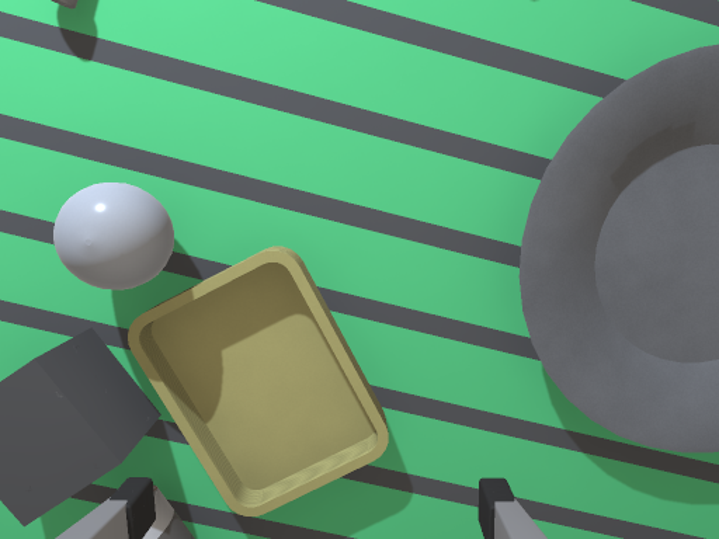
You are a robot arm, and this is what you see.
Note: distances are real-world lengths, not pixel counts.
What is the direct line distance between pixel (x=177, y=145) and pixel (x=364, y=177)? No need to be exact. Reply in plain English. I get 0.08 m.
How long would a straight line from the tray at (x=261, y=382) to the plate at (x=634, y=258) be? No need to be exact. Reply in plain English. I'd say 0.17 m.
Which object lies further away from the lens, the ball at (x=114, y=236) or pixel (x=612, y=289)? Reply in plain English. Pixel (x=612, y=289) lies farther out.
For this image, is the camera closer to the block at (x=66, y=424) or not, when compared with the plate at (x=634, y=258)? yes
